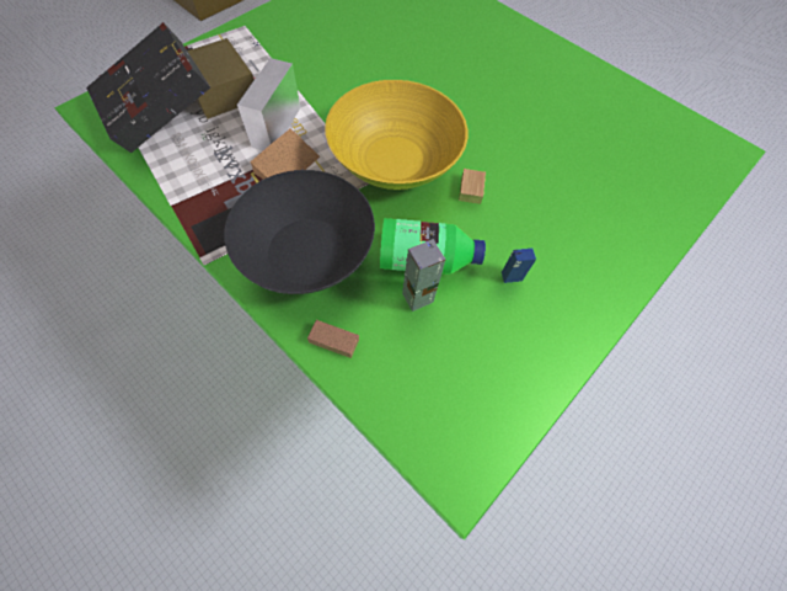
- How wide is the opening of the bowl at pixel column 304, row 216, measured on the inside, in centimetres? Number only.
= 17
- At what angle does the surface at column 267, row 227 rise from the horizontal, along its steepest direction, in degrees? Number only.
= 47
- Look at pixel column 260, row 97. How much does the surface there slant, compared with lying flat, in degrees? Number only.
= 1
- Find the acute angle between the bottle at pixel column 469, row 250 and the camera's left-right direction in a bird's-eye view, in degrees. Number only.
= 5
